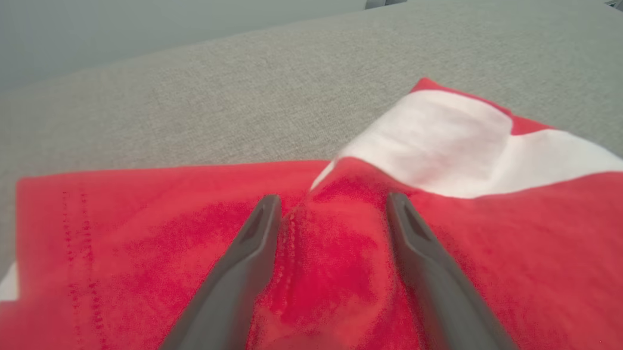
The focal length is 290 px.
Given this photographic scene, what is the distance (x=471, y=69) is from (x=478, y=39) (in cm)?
5.4

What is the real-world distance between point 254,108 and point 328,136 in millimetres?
43

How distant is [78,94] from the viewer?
0.534 ft

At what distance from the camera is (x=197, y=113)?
0.500 feet

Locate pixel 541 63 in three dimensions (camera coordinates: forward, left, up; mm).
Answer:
(209, -180, 88)

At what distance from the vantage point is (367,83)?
0.580ft

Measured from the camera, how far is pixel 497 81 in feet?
0.622

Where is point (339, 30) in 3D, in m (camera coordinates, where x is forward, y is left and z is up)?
(0.223, -0.022, 0.111)

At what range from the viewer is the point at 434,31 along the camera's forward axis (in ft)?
0.755

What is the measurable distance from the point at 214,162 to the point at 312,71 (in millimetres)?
89

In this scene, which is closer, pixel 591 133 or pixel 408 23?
pixel 591 133

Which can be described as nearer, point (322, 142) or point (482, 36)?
point (322, 142)

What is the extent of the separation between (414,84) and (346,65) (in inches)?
1.77

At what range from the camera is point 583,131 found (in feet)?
0.539

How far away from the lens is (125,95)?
162 millimetres

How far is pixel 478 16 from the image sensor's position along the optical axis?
256mm

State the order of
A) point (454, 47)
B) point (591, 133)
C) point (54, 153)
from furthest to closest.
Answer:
point (454, 47) → point (591, 133) → point (54, 153)

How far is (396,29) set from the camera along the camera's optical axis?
228 millimetres

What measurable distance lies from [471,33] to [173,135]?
0.241 meters

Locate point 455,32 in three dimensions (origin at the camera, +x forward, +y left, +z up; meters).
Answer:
(0.233, -0.120, 0.120)

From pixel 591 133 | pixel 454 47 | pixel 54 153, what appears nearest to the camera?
pixel 54 153

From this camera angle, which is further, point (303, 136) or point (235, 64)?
point (235, 64)

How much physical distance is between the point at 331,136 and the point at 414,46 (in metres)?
0.120
